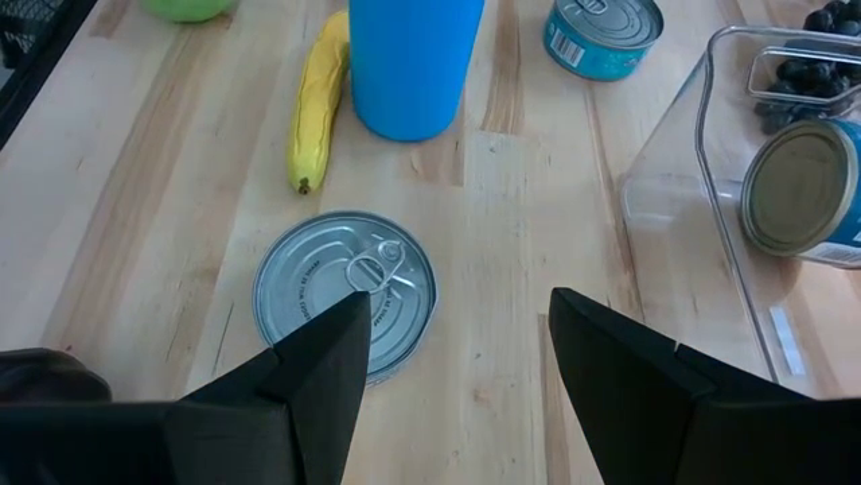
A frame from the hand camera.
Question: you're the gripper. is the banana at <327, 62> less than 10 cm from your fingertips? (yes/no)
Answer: no

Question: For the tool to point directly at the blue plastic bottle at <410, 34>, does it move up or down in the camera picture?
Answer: For the jaws to point directly at the blue plastic bottle at <410, 34>, the camera frame direction is up.

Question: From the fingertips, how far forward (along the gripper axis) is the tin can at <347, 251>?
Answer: The tin can at <347, 251> lies ahead of the gripper tips, along the gripper axis, by 10.7 cm.

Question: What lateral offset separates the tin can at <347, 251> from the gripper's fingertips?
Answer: To line the gripper up with the tin can at <347, 251>, it needs to move 5.1 cm to the left.

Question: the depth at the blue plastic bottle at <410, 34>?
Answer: The estimated depth of the blue plastic bottle at <410, 34> from the camera is 21.7 cm.

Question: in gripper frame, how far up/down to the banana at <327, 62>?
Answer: The up/down offset of the banana at <327, 62> from the tool axis, in gripper coordinates, is 6.3 cm up.

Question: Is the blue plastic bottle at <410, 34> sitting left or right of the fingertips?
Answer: Relative to the gripper, the blue plastic bottle at <410, 34> is on the left.

